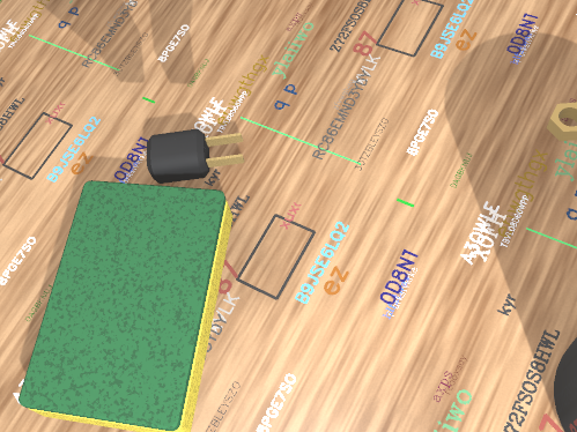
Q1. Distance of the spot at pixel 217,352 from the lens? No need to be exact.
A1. The estimated depth of the spot at pixel 217,352 from the camera is 322mm.

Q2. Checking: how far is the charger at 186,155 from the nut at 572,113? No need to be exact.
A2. Straight-line distance, the charger at 186,155 to the nut at 572,113: 188mm.

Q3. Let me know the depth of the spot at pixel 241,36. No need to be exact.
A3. The distance between the lens and the spot at pixel 241,36 is 405mm.

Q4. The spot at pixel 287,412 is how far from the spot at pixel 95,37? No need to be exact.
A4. The distance separating the spot at pixel 95,37 and the spot at pixel 287,412 is roughly 250mm.

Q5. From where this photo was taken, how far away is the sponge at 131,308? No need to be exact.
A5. The z-distance from the camera to the sponge at 131,308 is 309mm.

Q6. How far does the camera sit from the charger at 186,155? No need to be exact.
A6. The distance from the camera to the charger at 186,155 is 347mm.

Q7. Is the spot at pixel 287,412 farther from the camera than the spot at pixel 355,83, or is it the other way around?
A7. Of the spot at pixel 287,412 and the spot at pixel 355,83, the one with the larger depth is the spot at pixel 355,83.

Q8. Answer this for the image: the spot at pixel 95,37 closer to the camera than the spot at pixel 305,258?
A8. Nope

